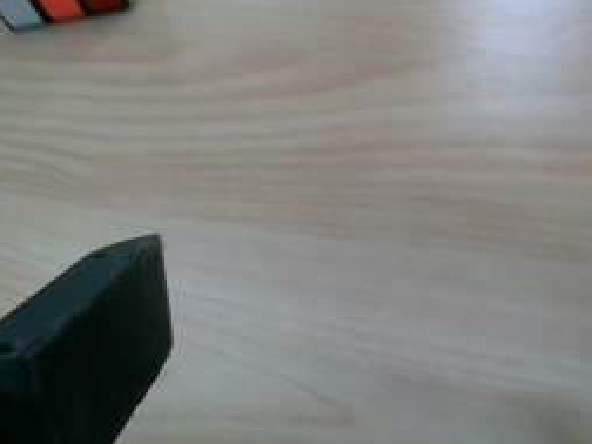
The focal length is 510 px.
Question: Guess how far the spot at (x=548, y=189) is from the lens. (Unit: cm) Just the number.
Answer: 14.6

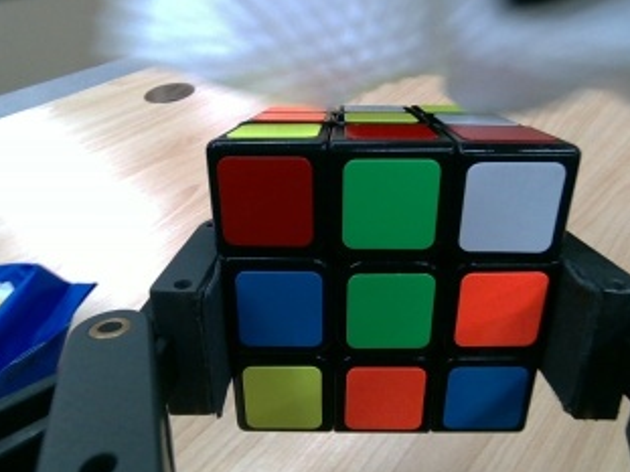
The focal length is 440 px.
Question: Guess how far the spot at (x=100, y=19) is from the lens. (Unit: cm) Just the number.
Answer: 145.1

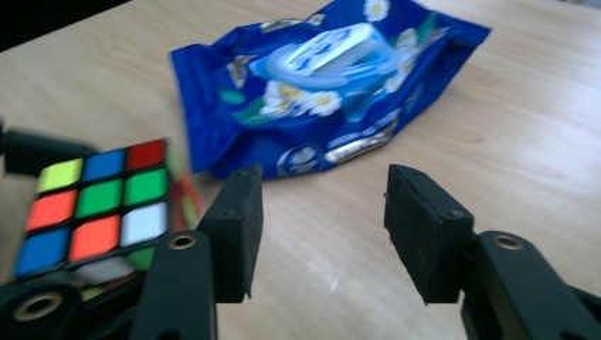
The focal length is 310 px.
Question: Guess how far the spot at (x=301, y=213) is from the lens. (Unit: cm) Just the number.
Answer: 18.1

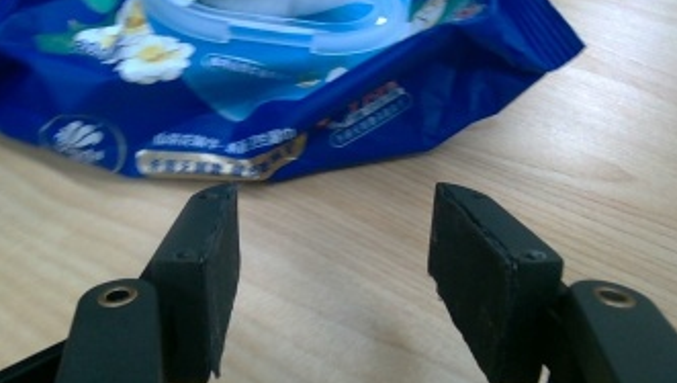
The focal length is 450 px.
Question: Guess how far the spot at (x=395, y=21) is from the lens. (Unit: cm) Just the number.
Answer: 16.7

